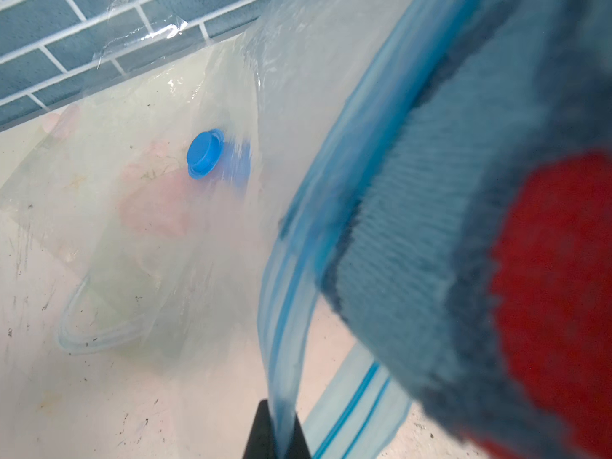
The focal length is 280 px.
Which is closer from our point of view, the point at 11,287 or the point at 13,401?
the point at 13,401

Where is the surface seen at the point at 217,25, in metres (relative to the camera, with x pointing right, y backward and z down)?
(-0.113, -0.356, -0.240)

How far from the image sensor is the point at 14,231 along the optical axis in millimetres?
286

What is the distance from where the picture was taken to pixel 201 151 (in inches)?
11.19

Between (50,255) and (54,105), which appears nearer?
(50,255)

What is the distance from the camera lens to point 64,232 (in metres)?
0.281

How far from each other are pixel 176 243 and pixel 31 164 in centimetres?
22.9

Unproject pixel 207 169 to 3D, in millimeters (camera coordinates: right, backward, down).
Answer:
(-105, -289, -58)

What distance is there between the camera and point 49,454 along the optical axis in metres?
0.216

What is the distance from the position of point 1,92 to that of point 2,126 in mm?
51

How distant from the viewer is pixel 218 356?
0.771 ft

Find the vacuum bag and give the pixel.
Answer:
[287,321]

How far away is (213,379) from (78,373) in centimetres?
13.2

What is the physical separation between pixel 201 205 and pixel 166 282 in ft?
0.258

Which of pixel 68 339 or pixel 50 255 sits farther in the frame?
pixel 50 255

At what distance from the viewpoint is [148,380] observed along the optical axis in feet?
0.758

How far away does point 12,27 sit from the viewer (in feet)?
0.892

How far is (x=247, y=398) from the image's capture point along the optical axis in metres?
0.224
